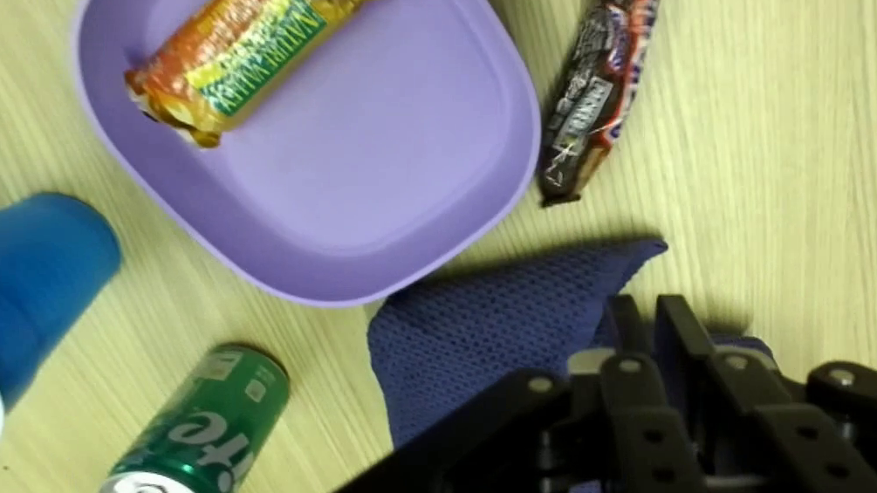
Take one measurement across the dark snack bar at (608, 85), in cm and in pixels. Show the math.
True size ≈ 3.6 cm
Opposite edges: (562, 69), (636, 95)
Size in pixels = √((636 - 562)² + (95 - 69)²) = 78 px
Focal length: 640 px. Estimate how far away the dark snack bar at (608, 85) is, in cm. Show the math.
Depth = focal length · true size / size in pixels = 640 · 3.6 / 78 = 29.5 cm
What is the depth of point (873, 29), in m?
0.287
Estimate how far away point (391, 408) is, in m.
0.378
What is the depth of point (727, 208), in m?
0.332
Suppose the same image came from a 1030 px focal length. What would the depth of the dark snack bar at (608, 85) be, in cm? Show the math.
Depth = focal length · true size / size in pixels = 1030 · 3.6 / 78 = 47.5 cm
